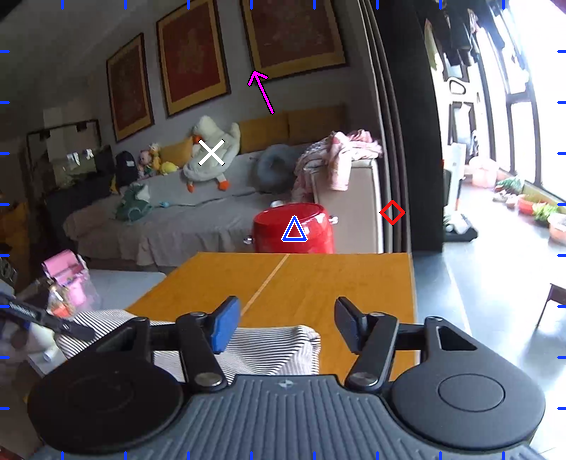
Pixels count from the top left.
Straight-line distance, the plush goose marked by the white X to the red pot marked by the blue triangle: 4.5 feet.
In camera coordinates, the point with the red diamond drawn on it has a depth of 3.7 feet.
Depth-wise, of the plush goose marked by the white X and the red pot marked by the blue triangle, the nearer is the red pot.
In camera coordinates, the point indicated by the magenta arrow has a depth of 5.5 feet.
